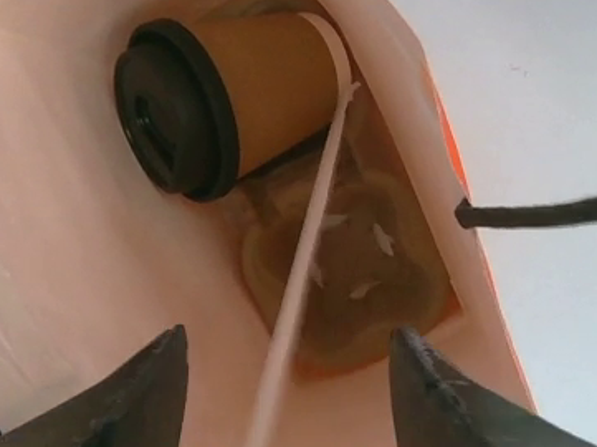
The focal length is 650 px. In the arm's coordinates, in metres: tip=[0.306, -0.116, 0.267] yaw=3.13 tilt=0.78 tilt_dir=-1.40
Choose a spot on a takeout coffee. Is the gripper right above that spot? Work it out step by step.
Takeout coffee: at (215, 95)
Spot straight below the gripper: (366, 242)
Error right in the image ~ -0.057 m
Error up in the image ~ 0.073 m
Image right, in the arm's axes = (cos(yaw), sin(yaw)) = (cos(3.13), sin(3.13)) = (-1.000, 0.012)
Image up, in the arm's axes = (-sin(yaw), cos(yaw)) = (-0.012, -1.000)
Move = error right * image right + error up * image up = -0.057 * (-1.000, 0.012) + 0.073 * (-0.012, -1.000) = (0.056, -0.074) m
Target = tip + move = (0.306, -0.116) + (0.056, -0.074) = (0.362, -0.190) m
Distance to move = sqrt(0.056**2 + (-0.074)**2) = 0.093 m
Lined up (within 0.02 m)? 0.093 >= 0.02, so no
